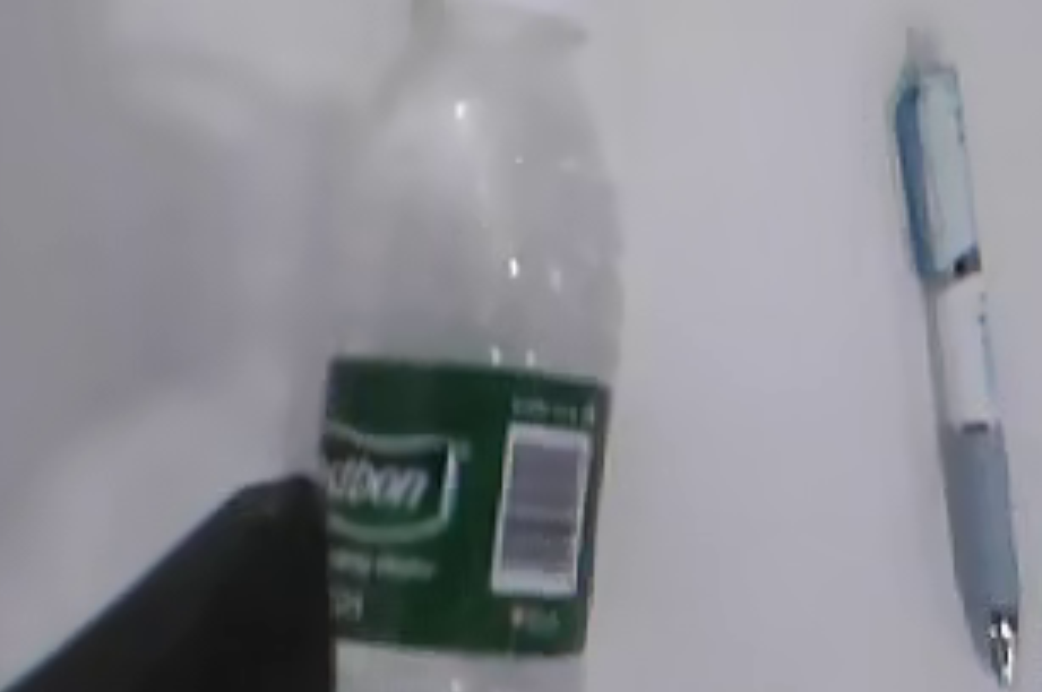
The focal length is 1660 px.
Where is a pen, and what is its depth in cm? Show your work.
Pixel: (928, 106)
Edges: (917, 34), (1001, 684)
Span in pixels = √((1001 − 917)² + (684 − 34)²) = 655 px
True span ≈ 14.5 cm
Distance = focal length × true span / span in pixels = 1660 × 14.5 / 655 = 36.7 cm
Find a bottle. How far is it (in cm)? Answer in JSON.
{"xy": [483, 232], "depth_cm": 33.8}
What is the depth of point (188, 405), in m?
0.366
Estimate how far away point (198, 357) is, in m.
0.368
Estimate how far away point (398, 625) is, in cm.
30.6
